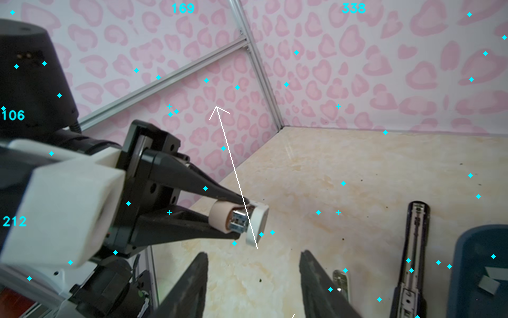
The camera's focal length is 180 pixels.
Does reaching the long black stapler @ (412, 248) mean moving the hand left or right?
right
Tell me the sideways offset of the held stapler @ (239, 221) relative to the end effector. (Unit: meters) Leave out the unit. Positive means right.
-0.009
